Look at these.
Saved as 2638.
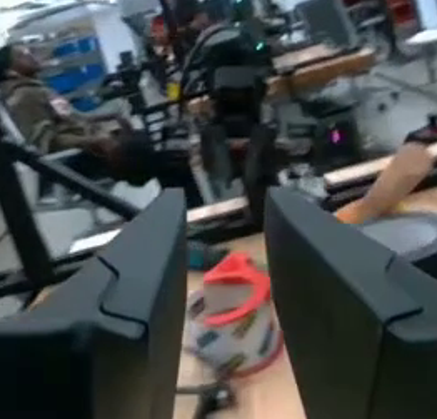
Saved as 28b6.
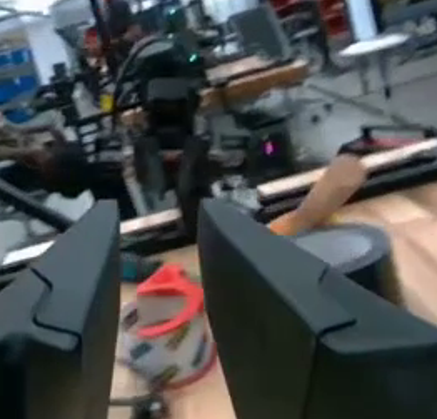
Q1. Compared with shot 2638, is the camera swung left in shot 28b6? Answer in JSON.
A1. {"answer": "no"}

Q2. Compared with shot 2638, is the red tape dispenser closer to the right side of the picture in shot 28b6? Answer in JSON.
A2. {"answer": "no"}

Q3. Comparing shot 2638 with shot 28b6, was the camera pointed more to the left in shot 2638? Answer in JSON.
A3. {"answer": "yes"}

